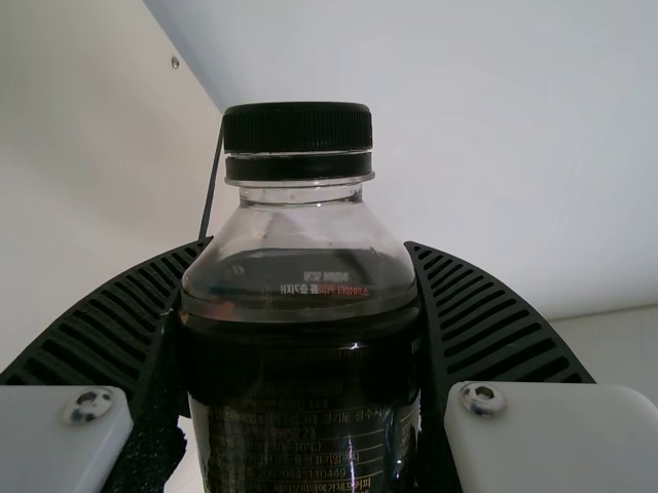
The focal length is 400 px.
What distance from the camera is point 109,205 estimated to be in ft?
1.392

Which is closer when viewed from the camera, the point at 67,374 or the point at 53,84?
the point at 67,374

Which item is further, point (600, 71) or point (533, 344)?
point (600, 71)

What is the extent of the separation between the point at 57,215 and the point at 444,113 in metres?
0.507

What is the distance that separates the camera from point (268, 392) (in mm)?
84

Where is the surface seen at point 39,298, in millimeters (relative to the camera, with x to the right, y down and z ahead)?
(-257, 52, 352)

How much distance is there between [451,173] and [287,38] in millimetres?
377

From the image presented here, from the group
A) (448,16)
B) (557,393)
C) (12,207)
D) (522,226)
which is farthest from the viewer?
(522,226)

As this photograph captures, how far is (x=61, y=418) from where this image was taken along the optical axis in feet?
0.214

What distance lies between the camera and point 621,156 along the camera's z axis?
0.639m

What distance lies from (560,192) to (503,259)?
348 millimetres

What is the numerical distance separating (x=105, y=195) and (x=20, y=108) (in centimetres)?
11.8

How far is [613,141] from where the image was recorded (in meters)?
0.608

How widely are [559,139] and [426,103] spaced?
22.2 centimetres

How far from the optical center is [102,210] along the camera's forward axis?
41.5cm

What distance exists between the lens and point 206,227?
645mm

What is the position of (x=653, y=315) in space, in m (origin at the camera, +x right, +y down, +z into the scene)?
(1.105, 0.258, 1.353)

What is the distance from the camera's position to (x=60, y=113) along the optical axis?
13.78 inches

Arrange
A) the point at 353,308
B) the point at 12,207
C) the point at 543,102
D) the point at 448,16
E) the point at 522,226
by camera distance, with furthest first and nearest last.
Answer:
the point at 522,226, the point at 543,102, the point at 448,16, the point at 12,207, the point at 353,308

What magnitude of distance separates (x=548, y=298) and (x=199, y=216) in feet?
3.719

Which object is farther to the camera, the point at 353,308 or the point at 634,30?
the point at 634,30

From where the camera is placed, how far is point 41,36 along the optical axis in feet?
1.067

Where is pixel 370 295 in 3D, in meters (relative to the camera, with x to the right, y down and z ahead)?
(0.009, 0.012, 0.089)
